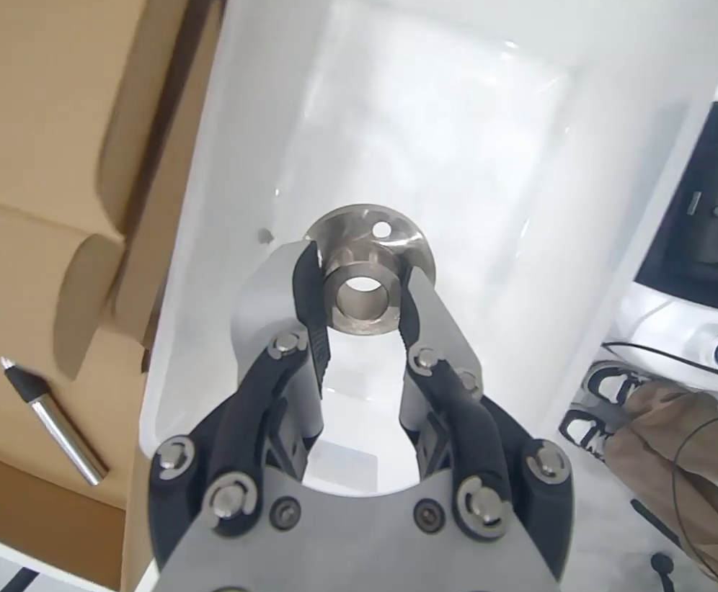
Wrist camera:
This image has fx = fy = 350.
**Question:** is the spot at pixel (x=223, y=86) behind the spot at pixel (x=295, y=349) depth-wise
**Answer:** Yes

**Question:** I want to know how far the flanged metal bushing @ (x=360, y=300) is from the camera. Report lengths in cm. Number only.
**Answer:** 13.9

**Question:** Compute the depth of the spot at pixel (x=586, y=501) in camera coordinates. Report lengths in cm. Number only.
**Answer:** 111.9

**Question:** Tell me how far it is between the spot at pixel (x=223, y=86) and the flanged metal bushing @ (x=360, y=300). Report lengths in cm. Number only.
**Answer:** 10.9

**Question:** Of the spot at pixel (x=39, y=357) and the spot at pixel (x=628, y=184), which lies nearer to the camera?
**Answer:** spot at pixel (x=39, y=357)

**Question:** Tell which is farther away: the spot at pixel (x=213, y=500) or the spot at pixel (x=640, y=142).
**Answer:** spot at pixel (x=640, y=142)

